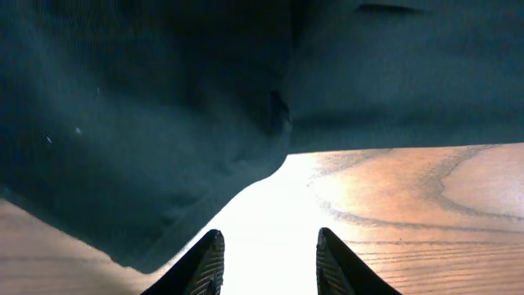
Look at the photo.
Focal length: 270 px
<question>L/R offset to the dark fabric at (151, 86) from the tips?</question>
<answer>left: 2.3 inches</answer>
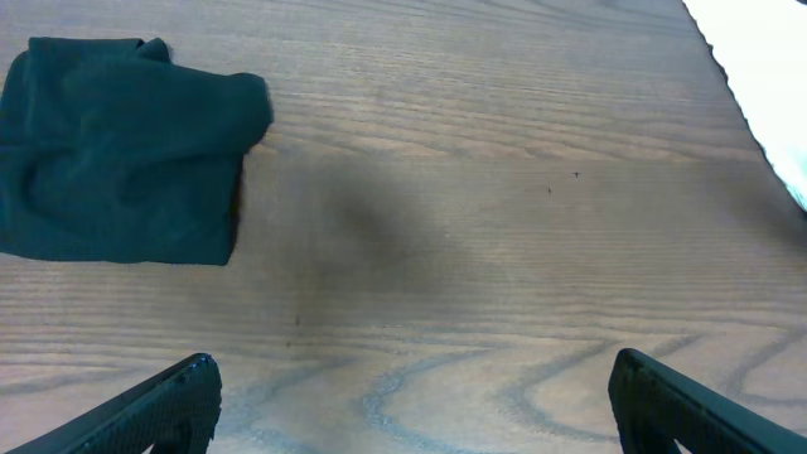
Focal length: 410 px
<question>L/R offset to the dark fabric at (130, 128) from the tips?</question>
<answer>left: 8.2 inches</answer>
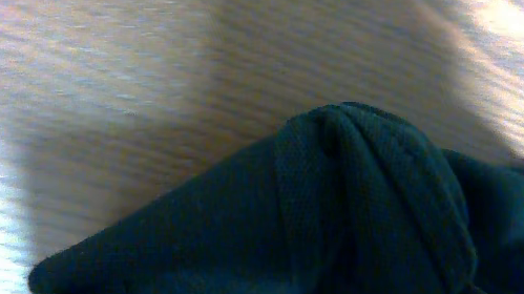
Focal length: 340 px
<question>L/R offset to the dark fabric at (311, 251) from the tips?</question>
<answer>right: 0.4 inches</answer>
